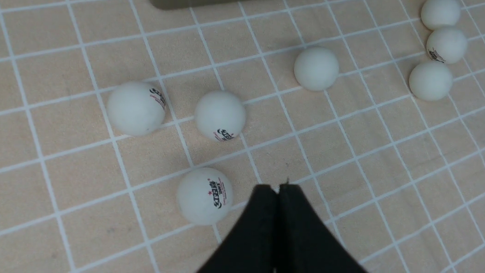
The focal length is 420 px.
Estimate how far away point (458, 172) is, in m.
0.424
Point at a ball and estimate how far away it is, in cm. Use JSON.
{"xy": [135, 107], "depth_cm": 28.9}
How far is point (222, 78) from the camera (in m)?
0.364
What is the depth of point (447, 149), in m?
0.429
